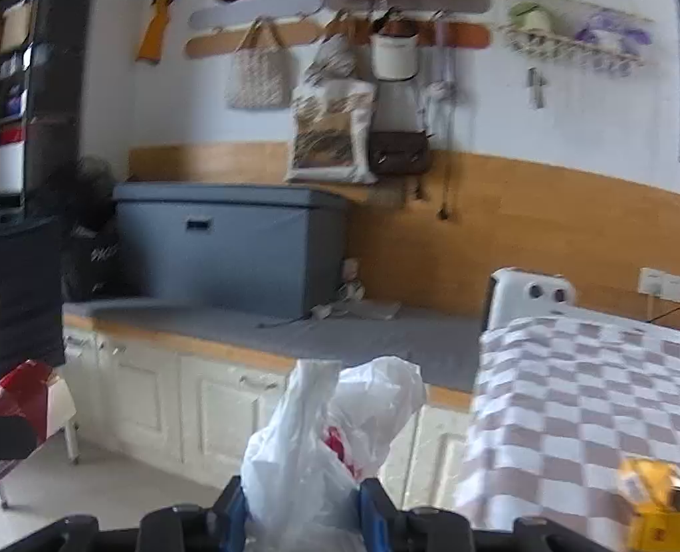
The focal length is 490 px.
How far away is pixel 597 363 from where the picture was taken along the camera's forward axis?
0.600 m

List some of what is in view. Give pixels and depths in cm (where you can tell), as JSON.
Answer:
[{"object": "white plastic bag", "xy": [319, 471]}, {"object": "yellow box", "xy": [665, 517], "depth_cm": 23.0}]

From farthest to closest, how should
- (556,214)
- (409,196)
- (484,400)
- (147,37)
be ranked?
1. (147,37)
2. (409,196)
3. (556,214)
4. (484,400)

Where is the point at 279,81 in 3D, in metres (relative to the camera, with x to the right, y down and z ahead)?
(-0.205, -0.711, 1.688)

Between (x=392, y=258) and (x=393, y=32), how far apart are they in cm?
77.8

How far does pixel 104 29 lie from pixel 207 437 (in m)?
1.660

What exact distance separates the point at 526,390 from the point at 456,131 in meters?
1.223

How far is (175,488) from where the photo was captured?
136.4 centimetres

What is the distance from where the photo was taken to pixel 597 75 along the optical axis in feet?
4.485

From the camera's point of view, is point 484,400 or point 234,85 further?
point 234,85

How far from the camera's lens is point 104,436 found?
60.04 inches

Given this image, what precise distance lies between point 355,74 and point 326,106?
15.7 centimetres

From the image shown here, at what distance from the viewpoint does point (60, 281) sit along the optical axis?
4.308ft

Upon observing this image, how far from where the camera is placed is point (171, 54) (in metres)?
1.853

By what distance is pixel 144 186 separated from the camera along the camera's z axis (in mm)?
1526

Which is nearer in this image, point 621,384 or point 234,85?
point 621,384

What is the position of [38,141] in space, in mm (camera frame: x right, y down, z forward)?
(-1076, -543, 1534)

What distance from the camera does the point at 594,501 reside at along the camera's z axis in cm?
29.5
